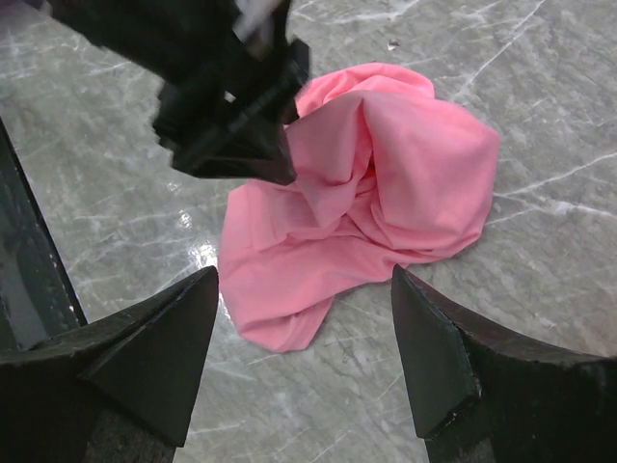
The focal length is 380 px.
**What depth would a depth sensor at the camera report for the pink cloth at (395, 164) in inches? Round it. Spell it out.**
Ten inches.

**Right or left: which way to slide the gripper toward the pink cloth at (395, 164)?**
Right.

